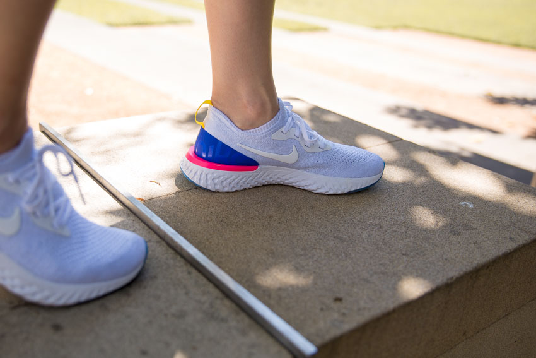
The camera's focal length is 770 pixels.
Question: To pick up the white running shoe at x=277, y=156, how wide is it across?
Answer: 109 mm

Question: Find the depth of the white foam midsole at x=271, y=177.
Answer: 1059 mm

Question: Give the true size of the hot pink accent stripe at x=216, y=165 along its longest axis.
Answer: 94 mm

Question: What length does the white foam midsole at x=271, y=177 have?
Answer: 268 mm

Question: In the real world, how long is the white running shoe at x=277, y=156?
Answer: 260 mm

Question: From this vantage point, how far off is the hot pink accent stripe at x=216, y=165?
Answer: 1024 mm

